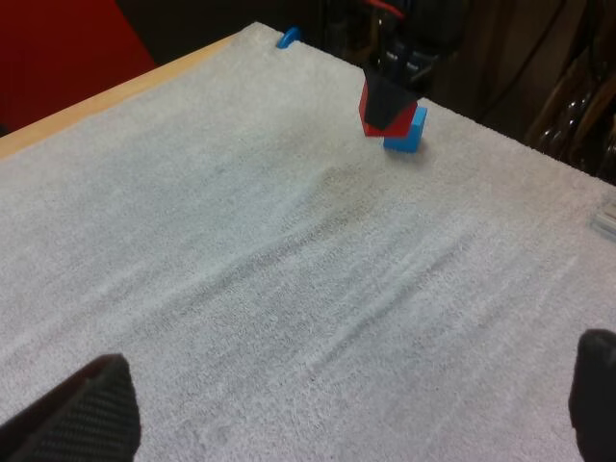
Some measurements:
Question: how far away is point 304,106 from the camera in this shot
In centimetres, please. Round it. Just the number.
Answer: 72

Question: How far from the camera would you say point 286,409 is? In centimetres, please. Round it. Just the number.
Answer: 43

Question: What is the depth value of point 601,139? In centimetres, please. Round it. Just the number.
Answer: 116

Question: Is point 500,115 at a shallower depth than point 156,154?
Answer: no

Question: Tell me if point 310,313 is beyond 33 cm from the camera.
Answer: yes

